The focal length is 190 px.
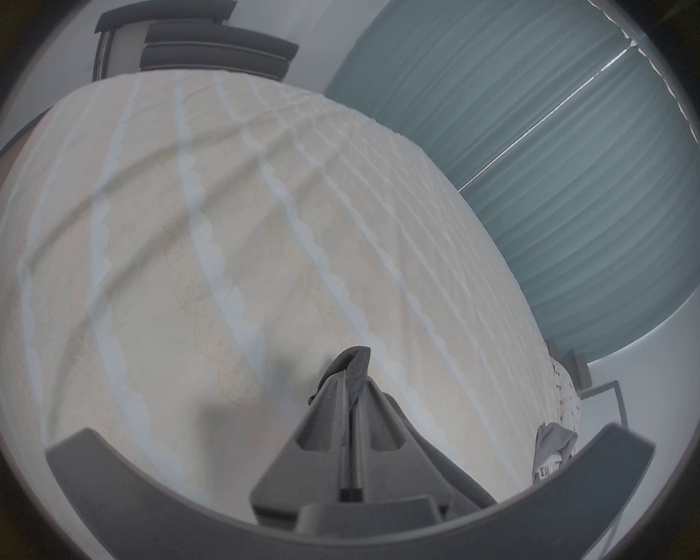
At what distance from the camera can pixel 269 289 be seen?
0.118 meters

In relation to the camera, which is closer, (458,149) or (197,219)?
(197,219)

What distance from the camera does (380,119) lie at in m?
1.249

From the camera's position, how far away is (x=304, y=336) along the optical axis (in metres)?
0.117

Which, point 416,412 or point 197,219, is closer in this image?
point 197,219

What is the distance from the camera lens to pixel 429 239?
0.292m

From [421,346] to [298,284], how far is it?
0.126 m

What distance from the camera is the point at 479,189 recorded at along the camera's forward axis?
102.7cm

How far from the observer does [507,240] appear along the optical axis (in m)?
1.021

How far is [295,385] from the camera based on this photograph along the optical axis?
10.0 cm

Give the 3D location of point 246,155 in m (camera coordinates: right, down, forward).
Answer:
(-0.103, -0.125, 0.154)

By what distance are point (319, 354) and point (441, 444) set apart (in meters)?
0.144

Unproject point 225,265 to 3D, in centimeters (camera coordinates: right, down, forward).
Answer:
(-7.9, -0.9, 10.7)

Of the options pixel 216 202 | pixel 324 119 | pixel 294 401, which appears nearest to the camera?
pixel 294 401

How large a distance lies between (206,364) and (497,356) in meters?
0.388

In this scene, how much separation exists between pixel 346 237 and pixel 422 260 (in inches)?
4.78

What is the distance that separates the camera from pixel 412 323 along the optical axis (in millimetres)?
176

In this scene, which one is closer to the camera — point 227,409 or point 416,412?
point 227,409

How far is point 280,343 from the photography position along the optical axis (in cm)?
10.6

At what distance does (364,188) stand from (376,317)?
18.6 centimetres

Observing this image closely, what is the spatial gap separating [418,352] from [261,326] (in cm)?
13.6

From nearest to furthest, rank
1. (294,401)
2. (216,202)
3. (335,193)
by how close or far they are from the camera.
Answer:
(294,401) < (216,202) < (335,193)

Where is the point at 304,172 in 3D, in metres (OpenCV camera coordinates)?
(-0.051, -0.119, 0.190)
